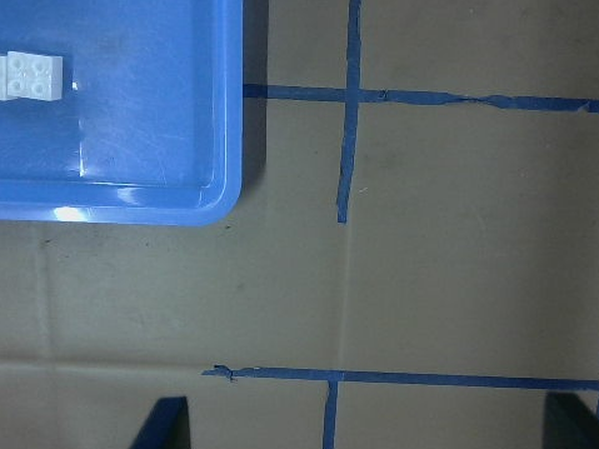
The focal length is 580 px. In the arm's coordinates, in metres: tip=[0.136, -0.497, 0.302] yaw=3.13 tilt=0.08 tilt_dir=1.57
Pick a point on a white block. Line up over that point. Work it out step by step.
White block: at (33, 75)
Where the gripper would land: (335, 198)
Error right in the image ≈ -0.217 m
Error up in the image ≈ 0.099 m
Image right, in the arm's axes = (cos(yaw), sin(yaw)) = (cos(3.13), sin(3.13)) = (-1.000, 0.012)
Image up, in the arm's axes = (-sin(yaw), cos(yaw)) = (-0.012, -1.000)
Move = error right · image right + error up · image up = -0.217 · (-1.000, 0.012) + 0.099 · (-0.012, -1.000) = (0.216, -0.102) m
New position = tip + move = (0.136, -0.497) + (0.216, -0.102) = (0.352, -0.599) m
Distance to move = √(0.216² + (-0.102)²) = 0.239 m
Lined up before the move (within 0.02 m)? 0.239 ≥ 0.02, so no
